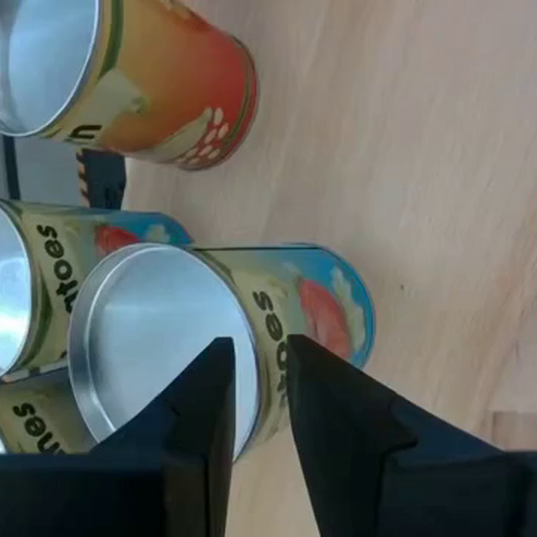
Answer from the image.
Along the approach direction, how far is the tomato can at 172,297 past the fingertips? Roughly 38 mm.
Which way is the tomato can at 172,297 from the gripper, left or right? Left!
